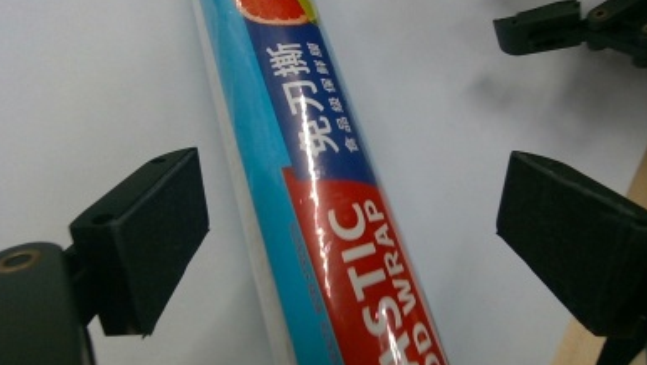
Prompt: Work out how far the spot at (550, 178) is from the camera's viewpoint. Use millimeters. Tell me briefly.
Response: 82 mm from the camera.

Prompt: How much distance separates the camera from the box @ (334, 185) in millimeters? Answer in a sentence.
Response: It's roughly 124 mm from the lens.

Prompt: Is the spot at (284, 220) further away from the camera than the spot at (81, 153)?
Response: no

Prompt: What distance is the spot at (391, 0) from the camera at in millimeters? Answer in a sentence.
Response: I'd estimate 238 mm.

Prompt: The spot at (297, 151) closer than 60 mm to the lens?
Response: no

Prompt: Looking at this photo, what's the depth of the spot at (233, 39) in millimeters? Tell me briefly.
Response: Somewhere near 148 mm.

